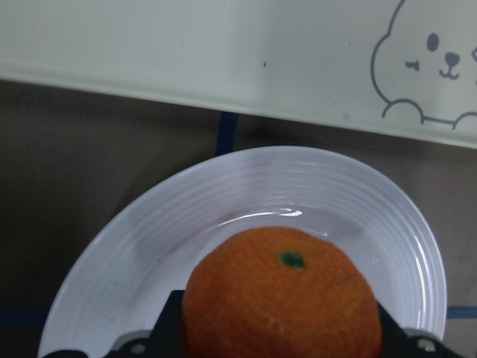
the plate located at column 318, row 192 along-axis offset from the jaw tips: 2 cm
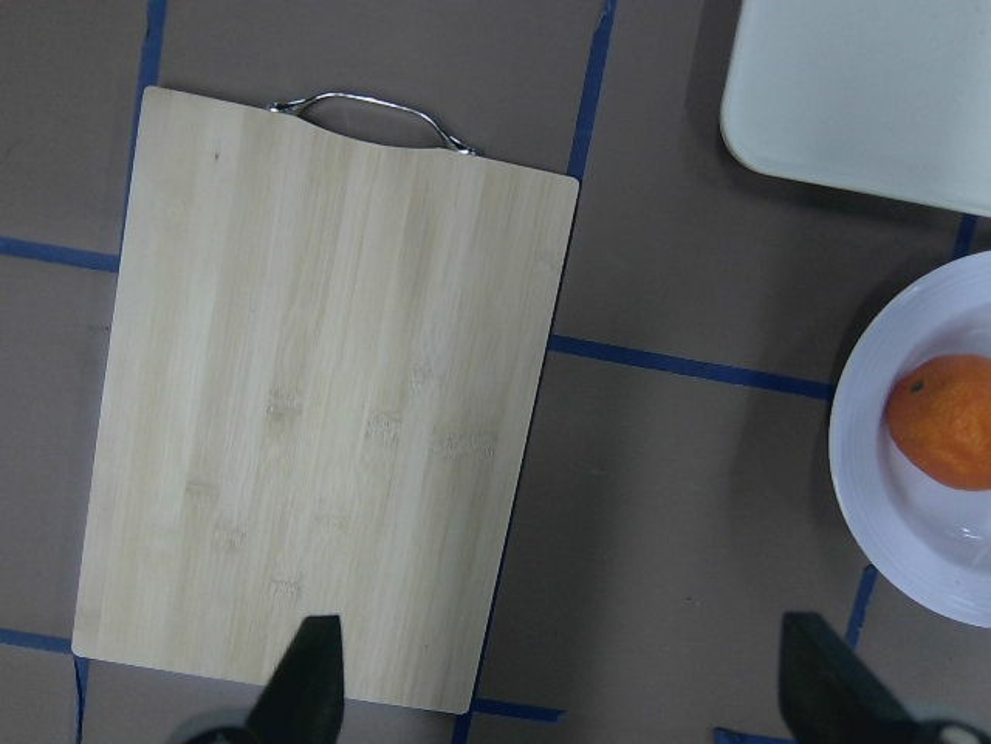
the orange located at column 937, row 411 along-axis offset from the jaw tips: 23 cm
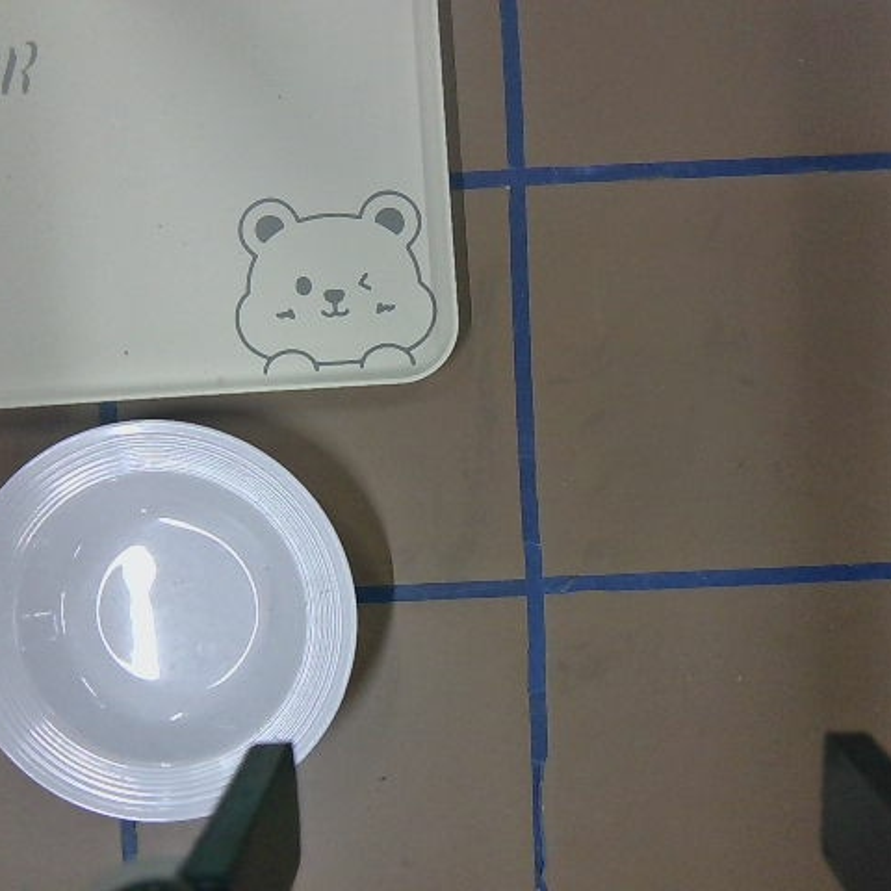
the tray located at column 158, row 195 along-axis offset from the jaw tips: 35 cm
